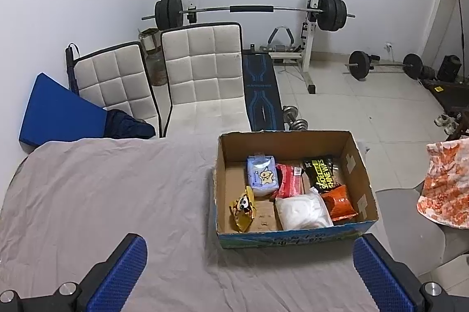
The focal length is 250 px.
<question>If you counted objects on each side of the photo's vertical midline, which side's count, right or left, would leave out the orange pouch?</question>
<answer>left</answer>
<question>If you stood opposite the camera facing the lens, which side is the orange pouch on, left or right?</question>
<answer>left</answer>
